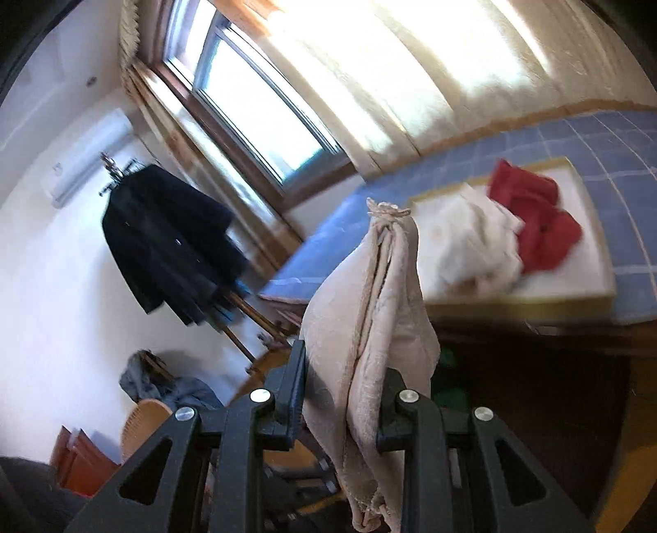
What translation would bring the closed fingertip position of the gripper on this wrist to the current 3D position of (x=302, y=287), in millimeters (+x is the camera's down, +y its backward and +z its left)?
(-25, -421, 63)

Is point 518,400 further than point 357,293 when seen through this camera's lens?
Yes

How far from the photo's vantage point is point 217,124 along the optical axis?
124.9cm

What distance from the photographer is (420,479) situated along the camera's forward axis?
45 mm

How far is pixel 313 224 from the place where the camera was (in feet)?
4.689

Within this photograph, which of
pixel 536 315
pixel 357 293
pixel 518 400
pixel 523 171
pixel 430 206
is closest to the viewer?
pixel 357 293

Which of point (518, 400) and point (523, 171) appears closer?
point (523, 171)

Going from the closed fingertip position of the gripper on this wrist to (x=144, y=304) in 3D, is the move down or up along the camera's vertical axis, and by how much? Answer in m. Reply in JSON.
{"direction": "down", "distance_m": 0.074}

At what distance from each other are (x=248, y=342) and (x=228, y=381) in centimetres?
35.9

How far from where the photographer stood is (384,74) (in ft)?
1.660

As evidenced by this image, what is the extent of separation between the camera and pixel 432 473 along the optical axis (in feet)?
0.151

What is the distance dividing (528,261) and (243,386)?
1.882 meters

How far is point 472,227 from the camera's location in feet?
0.702

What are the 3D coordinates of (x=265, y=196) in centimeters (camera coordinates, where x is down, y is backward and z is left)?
(-53.0, -147.6, 40.1)

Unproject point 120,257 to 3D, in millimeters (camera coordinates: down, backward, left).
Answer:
(-126, -951, 1055)

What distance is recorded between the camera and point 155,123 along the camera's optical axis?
1.143m

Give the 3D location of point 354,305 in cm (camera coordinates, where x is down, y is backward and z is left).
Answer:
(0.9, -10.1, -0.9)

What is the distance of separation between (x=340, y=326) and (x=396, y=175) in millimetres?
755

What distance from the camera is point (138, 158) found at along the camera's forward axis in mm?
1279

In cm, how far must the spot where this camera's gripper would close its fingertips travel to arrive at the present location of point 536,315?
17.5

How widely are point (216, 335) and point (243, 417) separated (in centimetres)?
172.6

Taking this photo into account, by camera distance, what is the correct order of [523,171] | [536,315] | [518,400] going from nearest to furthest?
1. [536,315]
2. [523,171]
3. [518,400]

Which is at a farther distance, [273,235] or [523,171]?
[273,235]

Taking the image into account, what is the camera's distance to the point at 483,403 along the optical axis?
274 mm

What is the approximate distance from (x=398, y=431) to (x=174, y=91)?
6.378 feet

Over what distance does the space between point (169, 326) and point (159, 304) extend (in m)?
0.426

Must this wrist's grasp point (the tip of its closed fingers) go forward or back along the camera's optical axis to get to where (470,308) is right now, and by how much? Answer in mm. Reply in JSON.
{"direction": "forward", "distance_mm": 74}
